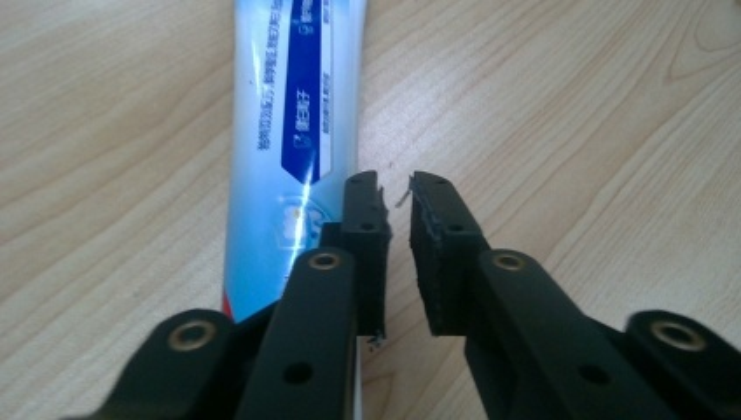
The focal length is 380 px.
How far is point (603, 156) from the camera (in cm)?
15.4
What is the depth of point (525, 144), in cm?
15.2
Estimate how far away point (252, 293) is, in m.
0.095
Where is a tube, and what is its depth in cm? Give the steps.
Pixel: (280, 132)
Endpoints: (233, 158), (354, 163)
Apparent size = √((354 − 233)² + (163 − 158)²) = 121 px
True size ≈ 3.7 cm
Distance = focal length × true size ÷ apparent size = 380 × 3.7 ÷ 121 = 11.6 cm
